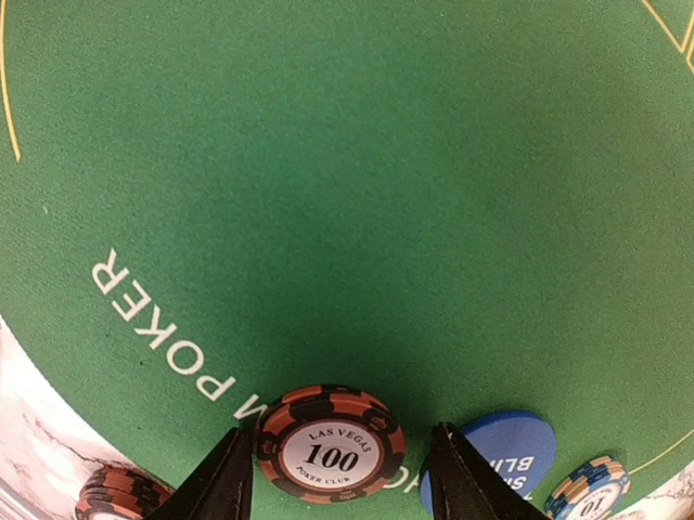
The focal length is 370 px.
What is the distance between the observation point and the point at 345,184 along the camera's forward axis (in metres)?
0.079

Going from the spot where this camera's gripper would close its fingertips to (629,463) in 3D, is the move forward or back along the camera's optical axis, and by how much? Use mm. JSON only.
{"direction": "forward", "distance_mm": 20}

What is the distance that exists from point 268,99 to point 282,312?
4.8 cm

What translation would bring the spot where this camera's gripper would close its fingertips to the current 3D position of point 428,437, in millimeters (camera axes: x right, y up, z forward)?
(25, 0, 4)

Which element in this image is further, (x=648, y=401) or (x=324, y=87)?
(x=648, y=401)

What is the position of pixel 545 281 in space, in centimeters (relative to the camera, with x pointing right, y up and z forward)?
(5.5, -0.6, 8.8)

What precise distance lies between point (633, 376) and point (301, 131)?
13.5cm

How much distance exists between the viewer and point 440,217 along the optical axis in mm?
82

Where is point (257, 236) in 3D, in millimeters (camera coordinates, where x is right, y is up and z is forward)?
(-18, 5, 81)

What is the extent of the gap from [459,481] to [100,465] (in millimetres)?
117

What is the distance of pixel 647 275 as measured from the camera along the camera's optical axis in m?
0.090

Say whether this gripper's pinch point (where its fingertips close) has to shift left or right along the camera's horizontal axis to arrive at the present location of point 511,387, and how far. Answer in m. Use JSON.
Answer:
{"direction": "right", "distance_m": 0.049}

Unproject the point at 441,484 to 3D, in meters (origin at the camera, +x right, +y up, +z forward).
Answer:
(0.027, -0.060, 0.083)

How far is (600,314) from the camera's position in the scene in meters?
0.092

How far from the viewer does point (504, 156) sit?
80 mm

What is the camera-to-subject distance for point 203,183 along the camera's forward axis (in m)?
0.078

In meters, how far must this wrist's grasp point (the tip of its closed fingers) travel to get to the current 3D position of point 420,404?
0.024

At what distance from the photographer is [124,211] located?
0.078 metres

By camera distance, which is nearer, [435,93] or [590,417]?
[435,93]

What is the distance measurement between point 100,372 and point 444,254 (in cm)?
9.7

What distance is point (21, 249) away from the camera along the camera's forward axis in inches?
3.06

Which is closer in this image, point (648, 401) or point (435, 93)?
point (435, 93)

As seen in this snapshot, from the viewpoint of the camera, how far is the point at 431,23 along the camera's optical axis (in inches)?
2.81

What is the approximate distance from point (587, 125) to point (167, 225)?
0.107 meters

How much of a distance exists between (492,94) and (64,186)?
106 mm
